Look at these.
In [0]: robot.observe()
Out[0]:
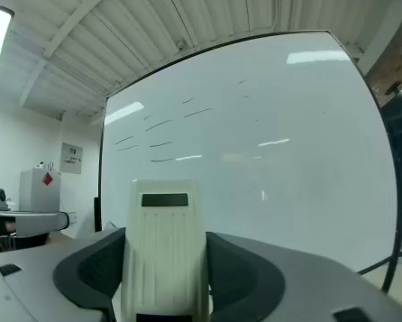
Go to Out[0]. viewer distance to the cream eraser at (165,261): 7.0 centimetres.
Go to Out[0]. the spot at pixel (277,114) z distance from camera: 34.8 centimetres.
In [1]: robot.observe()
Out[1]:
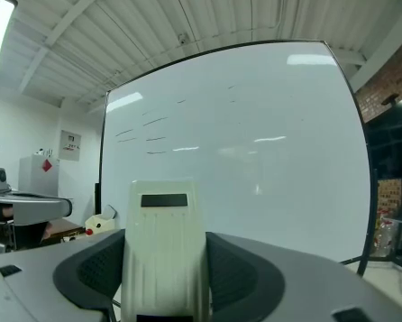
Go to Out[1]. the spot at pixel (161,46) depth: 129.2 centimetres.
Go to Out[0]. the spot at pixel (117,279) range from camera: 5.7 centimetres.
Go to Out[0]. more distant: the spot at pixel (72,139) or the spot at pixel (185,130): The spot at pixel (72,139).
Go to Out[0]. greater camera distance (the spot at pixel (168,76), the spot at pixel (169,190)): The spot at pixel (168,76).
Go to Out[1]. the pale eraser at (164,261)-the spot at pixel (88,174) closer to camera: The pale eraser at (164,261).
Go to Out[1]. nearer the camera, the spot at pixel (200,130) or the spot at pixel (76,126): The spot at pixel (200,130).
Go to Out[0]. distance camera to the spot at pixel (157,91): 46.9 centimetres.
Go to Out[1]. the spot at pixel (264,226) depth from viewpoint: 36.5 centimetres.
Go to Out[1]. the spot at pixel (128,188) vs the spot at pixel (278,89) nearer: The spot at pixel (278,89).
